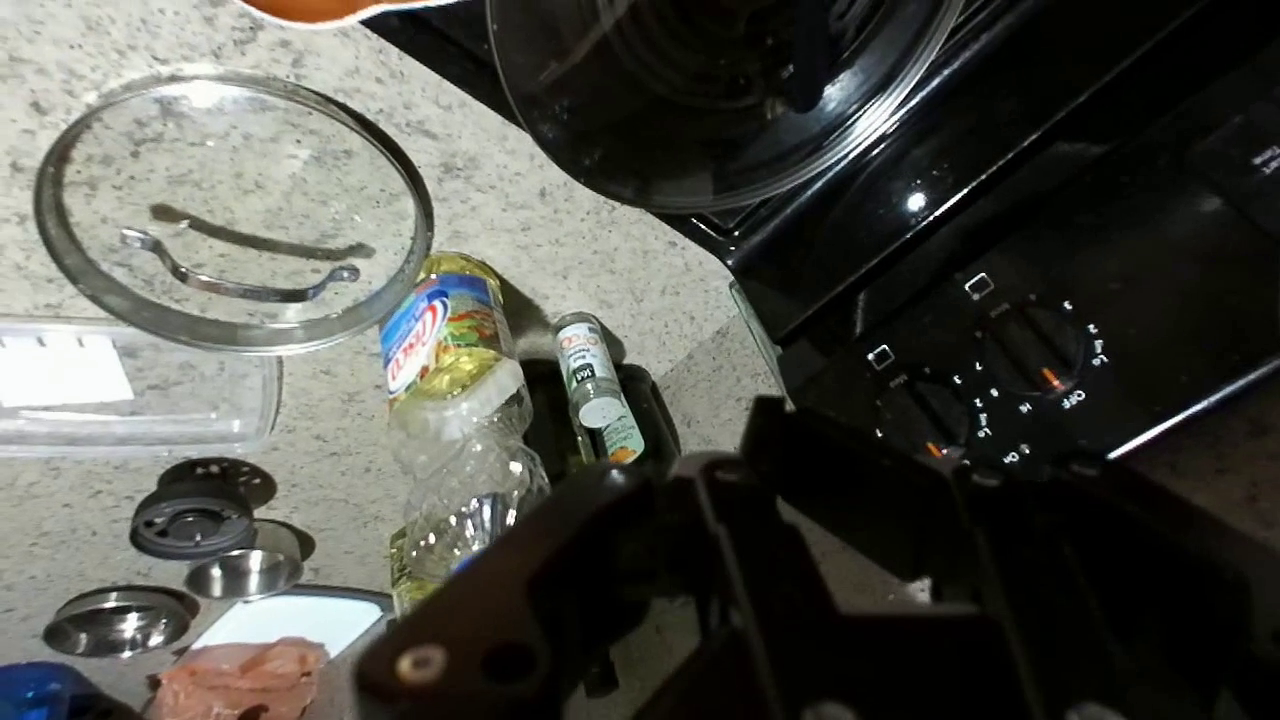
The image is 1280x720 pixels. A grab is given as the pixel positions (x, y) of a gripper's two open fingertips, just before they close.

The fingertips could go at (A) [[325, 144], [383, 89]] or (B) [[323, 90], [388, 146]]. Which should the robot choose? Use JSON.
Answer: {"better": "A", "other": "too_narrow"}

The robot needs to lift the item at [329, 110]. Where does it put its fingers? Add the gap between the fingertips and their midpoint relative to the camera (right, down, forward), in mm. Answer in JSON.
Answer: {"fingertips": [[341, 133], [365, 100]], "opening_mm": 29, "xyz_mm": [-187, -157, 469]}

